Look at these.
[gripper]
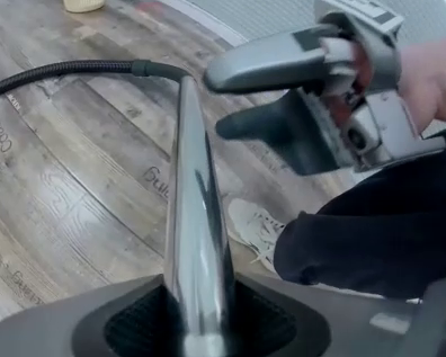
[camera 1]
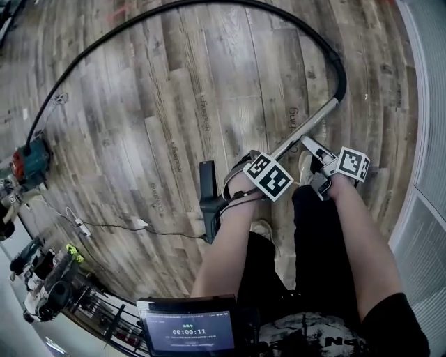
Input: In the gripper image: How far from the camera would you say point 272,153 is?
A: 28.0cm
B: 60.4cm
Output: B
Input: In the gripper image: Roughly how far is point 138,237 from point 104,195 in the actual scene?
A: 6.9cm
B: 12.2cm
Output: B
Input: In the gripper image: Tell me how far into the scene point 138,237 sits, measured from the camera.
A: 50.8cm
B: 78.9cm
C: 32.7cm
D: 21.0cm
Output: C
